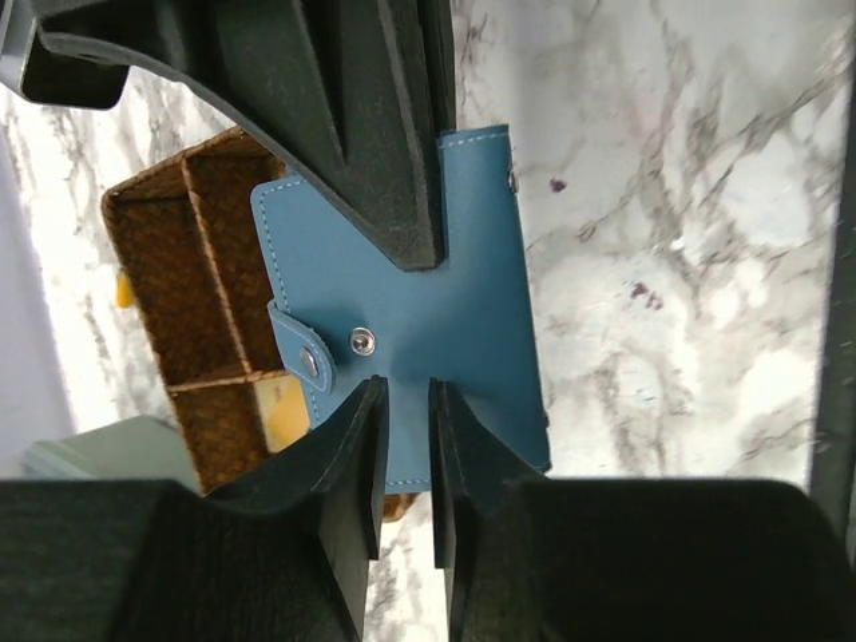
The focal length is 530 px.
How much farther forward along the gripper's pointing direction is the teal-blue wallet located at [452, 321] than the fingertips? 0.015 m
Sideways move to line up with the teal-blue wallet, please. 0.012 m right
